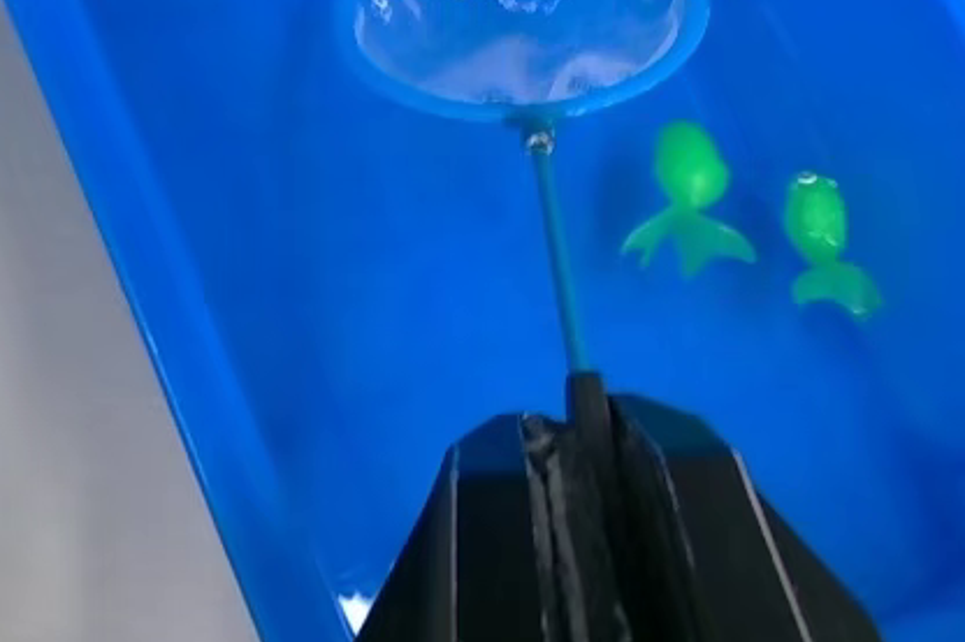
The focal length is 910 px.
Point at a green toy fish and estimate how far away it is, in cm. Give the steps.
Pixel: (694, 177)
Endpoints: (682, 271), (720, 157)
Apparent size = √((720 − 682)² + (271 − 157)²) = 120 px
Actual size ≈ 2.9 cm
Depth = focal length × actual size / apparent size = 910 × 2.9 / 120 = 22.0 cm
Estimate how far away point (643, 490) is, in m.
0.073
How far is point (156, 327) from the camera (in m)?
0.124
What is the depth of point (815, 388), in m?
0.229
